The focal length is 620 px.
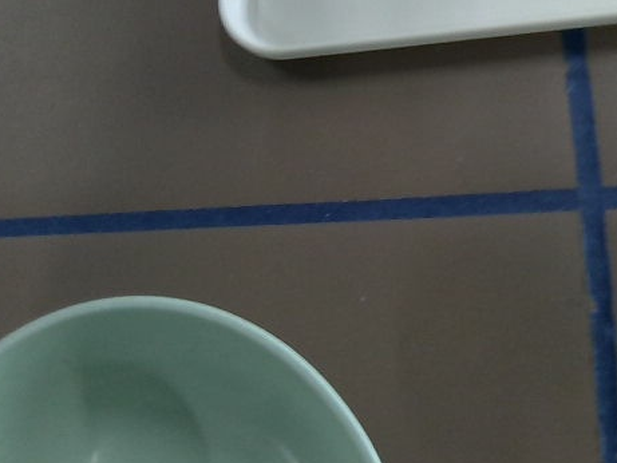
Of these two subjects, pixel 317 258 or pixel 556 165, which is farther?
pixel 317 258

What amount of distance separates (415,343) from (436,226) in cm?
5.1

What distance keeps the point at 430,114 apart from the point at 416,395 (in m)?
0.12

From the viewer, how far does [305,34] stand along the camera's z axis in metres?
0.30

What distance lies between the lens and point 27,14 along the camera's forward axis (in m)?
0.35

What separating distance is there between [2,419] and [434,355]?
160 mm

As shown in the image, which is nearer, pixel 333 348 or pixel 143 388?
pixel 143 388

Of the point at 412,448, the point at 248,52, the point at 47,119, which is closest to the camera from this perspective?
the point at 412,448

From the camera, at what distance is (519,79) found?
269mm

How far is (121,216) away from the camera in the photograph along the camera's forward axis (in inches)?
12.36

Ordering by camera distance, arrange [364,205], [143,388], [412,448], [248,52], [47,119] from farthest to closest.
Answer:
[47,119] > [248,52] > [364,205] > [412,448] > [143,388]

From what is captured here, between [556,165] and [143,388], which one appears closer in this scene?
[143,388]

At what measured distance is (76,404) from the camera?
7.96 inches

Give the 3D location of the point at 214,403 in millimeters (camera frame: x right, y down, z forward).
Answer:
(-30, 56, 202)

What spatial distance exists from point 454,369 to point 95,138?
0.698ft

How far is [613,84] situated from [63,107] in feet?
0.89

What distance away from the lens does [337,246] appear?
279 mm

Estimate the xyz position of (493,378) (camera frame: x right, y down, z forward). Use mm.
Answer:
(76, 60, 250)

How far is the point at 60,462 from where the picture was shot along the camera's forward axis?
0.20 m

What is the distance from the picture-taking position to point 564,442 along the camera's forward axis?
23.8cm

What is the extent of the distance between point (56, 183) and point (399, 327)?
192 mm

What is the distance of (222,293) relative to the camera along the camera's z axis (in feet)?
0.95

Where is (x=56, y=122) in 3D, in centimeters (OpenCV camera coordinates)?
(-13.2, -5.8, 33.6)
